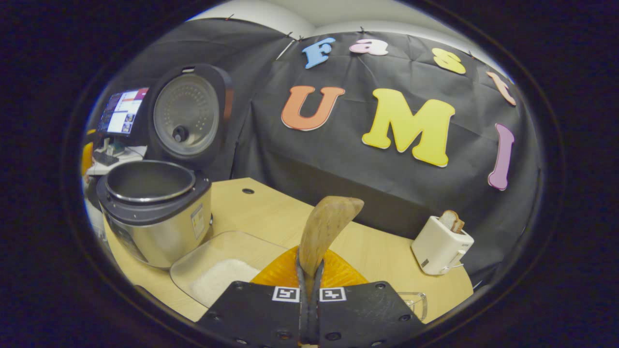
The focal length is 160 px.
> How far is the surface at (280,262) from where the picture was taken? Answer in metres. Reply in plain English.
That's 0.107 m.
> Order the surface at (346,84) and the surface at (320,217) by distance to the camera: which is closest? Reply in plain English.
The surface at (320,217) is closer.
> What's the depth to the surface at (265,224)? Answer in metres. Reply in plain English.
0.440 m or so.
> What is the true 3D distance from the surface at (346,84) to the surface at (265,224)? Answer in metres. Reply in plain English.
Around 0.766 m.
